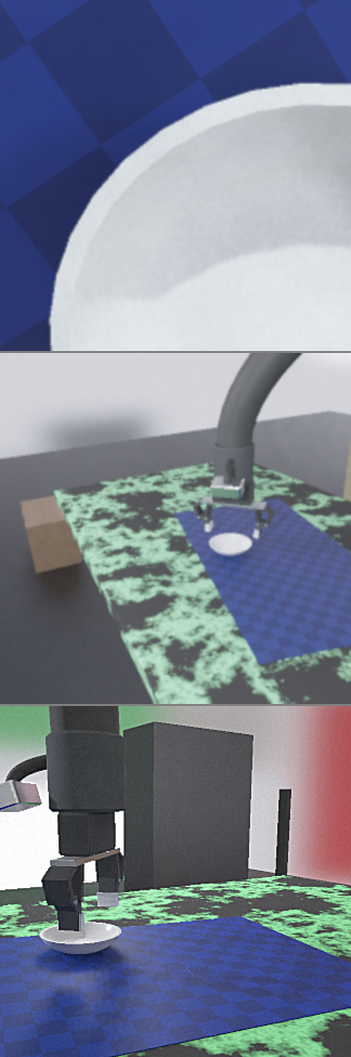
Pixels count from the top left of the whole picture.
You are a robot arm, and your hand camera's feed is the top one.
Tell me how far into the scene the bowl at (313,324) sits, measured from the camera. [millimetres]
145 mm
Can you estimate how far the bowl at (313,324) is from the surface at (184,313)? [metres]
0.023 m
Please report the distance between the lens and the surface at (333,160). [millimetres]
136 mm
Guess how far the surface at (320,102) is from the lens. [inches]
4.8 in
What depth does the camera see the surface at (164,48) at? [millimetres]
140 mm
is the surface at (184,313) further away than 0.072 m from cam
Yes
